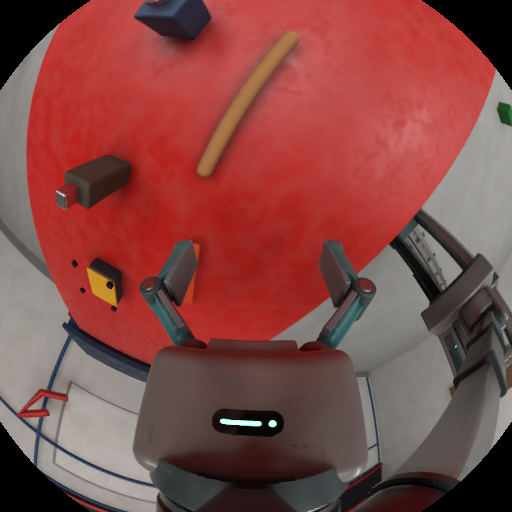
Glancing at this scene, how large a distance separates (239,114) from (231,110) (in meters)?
0.011

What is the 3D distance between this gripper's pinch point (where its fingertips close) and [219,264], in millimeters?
219

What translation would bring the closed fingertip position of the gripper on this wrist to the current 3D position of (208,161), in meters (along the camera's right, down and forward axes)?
(-0.062, -0.117, 0.070)

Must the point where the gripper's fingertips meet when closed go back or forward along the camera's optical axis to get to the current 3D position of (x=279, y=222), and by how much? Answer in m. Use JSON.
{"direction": "forward", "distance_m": 0.148}

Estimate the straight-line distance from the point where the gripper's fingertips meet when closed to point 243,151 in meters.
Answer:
0.160

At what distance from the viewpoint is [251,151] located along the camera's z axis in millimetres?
217

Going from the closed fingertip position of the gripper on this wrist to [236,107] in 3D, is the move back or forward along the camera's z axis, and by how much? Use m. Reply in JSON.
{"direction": "forward", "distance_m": 0.027}

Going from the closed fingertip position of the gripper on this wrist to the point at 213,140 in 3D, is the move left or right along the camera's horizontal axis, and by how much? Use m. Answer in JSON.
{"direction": "left", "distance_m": 0.053}

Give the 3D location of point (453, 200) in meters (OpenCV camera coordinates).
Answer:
(1.852, -0.520, 0.937)

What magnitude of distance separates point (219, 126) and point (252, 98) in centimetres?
5.3

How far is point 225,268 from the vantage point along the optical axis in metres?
0.349

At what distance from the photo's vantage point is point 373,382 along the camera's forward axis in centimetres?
373.5

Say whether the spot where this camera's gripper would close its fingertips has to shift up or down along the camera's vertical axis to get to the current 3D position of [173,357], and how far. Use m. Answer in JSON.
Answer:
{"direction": "down", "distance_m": 0.036}

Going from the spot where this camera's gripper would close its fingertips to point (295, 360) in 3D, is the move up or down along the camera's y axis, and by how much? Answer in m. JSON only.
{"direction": "down", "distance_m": 0.035}

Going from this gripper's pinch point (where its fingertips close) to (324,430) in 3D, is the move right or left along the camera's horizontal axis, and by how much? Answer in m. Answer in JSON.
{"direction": "right", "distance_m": 0.017}

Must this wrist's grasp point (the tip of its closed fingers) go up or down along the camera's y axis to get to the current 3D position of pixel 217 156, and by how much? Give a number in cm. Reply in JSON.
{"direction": "up", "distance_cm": 12.3}

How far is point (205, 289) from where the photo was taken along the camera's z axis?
0.390 metres

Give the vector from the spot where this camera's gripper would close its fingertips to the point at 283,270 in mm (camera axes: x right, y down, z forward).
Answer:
(51, 31, 212)

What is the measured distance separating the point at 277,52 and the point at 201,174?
18.8 centimetres

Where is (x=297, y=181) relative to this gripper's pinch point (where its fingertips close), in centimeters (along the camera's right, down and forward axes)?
(5.8, -10.3, 10.5)
